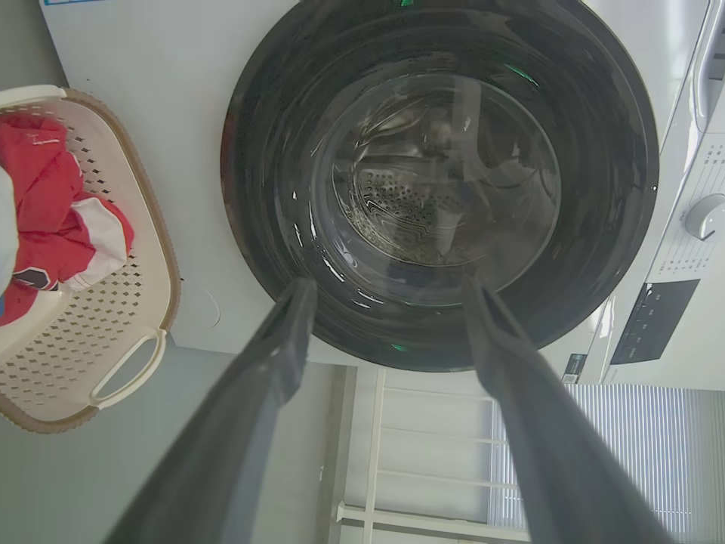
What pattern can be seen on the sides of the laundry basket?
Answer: The basket's sides are covered in rows of small holes.
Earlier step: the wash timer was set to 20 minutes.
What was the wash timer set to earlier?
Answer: 20 minutes
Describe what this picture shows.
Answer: A gripper points toward the round, dark-rimmed door of a white washing machine, with a beige basket of red and white laundry beside it.
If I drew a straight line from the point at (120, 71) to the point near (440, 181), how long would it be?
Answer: About 41.0 cm.
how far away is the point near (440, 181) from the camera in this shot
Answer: About 48.4 cm.
